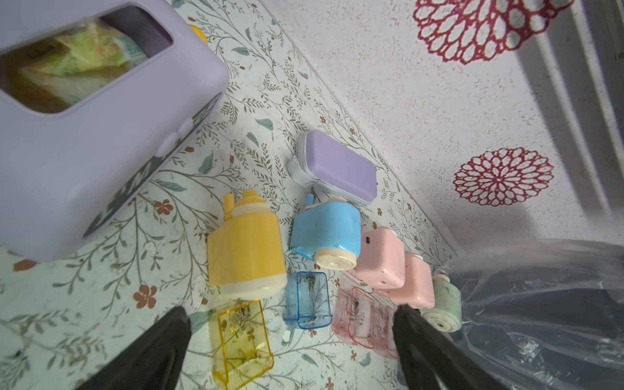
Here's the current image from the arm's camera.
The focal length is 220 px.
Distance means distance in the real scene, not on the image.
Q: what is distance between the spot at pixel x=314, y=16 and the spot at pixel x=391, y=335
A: 56.0 cm
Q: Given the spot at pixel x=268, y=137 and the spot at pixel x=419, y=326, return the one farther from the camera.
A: the spot at pixel x=268, y=137
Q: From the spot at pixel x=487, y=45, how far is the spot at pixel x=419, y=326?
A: 47.8 cm
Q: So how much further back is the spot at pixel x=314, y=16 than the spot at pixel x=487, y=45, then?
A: 6.9 cm
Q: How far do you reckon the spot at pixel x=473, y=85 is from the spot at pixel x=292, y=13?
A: 37.1 cm
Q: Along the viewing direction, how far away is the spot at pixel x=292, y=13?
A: 44.1 cm
